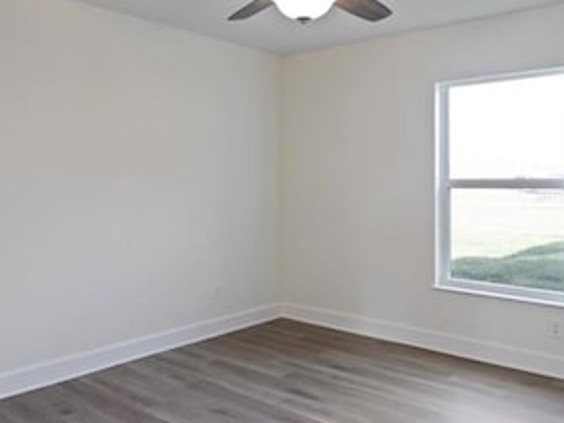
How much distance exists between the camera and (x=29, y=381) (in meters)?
3.37

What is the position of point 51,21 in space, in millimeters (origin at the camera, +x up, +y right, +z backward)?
(1204, -1459, -3368)

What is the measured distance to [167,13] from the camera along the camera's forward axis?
3.79 metres

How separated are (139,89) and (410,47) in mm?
2118

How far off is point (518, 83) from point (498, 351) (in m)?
1.89

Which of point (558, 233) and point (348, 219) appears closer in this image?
point (558, 233)

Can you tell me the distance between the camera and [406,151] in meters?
4.51

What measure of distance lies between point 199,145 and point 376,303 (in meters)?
1.94

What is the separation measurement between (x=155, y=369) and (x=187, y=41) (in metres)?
2.46

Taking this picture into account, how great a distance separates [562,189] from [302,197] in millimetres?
2116

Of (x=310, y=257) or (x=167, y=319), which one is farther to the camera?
(x=310, y=257)

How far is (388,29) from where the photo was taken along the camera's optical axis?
4.31 meters

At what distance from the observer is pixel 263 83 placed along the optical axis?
16.6ft

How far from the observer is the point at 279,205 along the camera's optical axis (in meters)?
5.31

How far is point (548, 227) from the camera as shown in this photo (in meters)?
3.97

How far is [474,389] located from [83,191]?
279 centimetres

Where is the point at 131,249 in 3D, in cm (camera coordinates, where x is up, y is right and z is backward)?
(-27, -110, -398)

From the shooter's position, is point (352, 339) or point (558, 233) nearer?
point (558, 233)

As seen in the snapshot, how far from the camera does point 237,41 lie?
4.62 meters

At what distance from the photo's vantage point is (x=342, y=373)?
12.6 ft

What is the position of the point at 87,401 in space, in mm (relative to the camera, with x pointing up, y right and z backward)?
(-1101, -1142, -3232)
